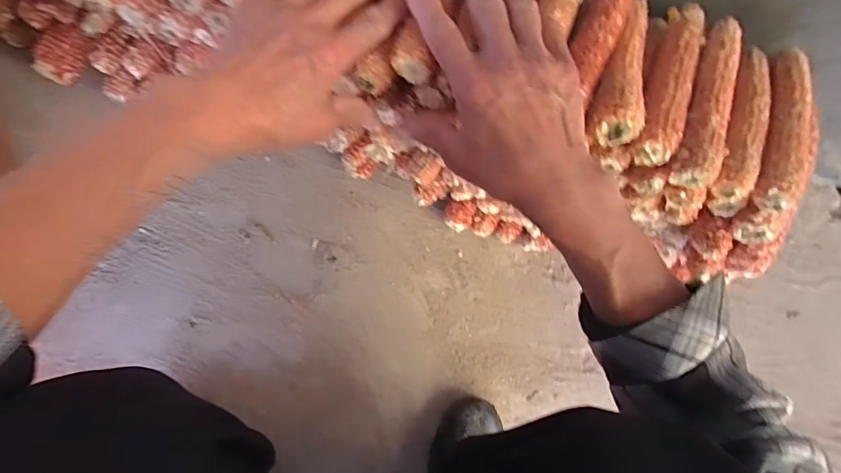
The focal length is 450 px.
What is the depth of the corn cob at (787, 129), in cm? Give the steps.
Edge pixels: (802, 51), (778, 211)
Real span ≈ 12.1 cm
Span in pixels = √((802 - 778)² + (211 - 51)²) = 162 px
Depth = focal length × real span / span in pixels = 450 × 12.1 / 162 = 33.6 cm
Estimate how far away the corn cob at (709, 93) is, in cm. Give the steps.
Edge pixels: (736, 20), (689, 189)
Real span ≈ 12.6 cm
Span in pixels = √((736 - 689)² + (189 - 20)²) = 175 px
Depth = focal length × real span / span in pixels = 450 × 12.6 / 175 = 32.4 cm
